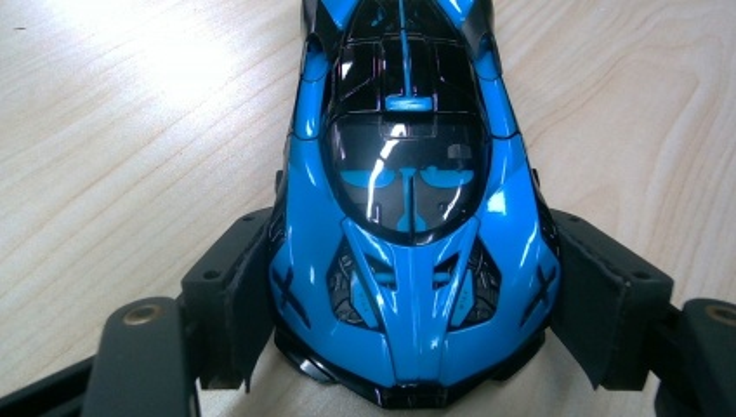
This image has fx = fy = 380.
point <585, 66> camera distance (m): 0.15
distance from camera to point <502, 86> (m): 0.10
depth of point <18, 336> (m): 0.10
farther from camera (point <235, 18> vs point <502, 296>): point <235, 18>
